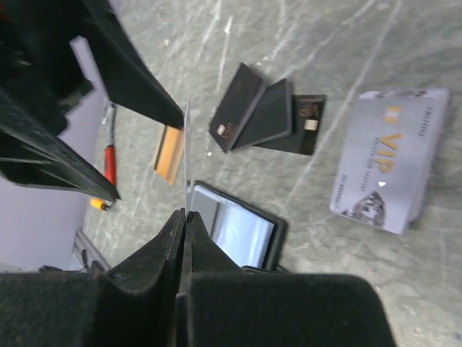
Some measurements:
[request] In the real world, how wide is the silver-grey card near (397, 119), in inches? Return JSON.
[reply] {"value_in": 2.2}
[request] Which sits closer to the camera, the black card near (246, 88) or the silver-grey card near (397, 119), in this frame? Return JSON.
[reply] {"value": "silver-grey card"}
[request] Looking at this picture, how long is the silver-grey card near (397, 119), in inches? Return JSON.
[reply] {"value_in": 3.6}
[request] Okay, and how long is the black card near (246, 88), in inches? Return JSON.
[reply] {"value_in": 3.5}
